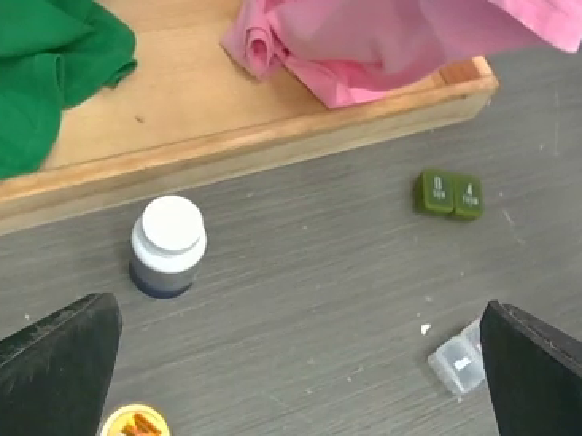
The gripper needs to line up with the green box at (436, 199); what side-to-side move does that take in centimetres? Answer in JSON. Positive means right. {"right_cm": 11.5}
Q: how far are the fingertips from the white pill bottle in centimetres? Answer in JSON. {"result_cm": 25.9}
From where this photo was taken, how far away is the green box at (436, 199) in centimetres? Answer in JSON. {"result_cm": 54.8}
